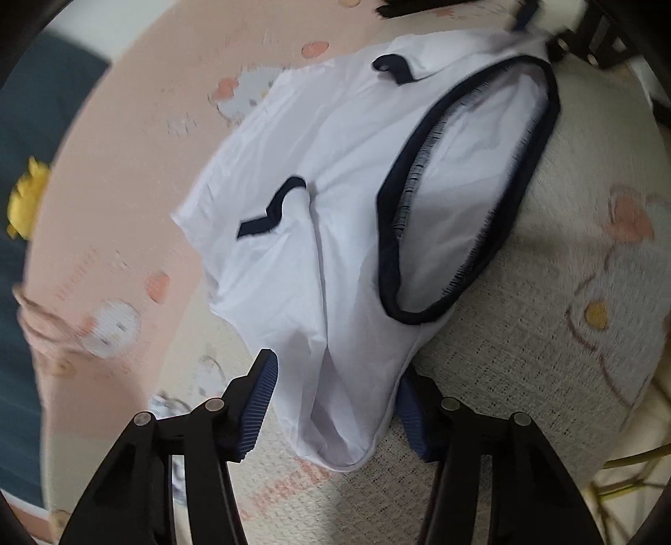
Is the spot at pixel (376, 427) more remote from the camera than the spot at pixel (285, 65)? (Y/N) N
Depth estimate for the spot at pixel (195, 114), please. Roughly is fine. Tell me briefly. I'd say 37 cm.
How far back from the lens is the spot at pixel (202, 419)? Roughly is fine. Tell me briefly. Somewhere near 6 cm.
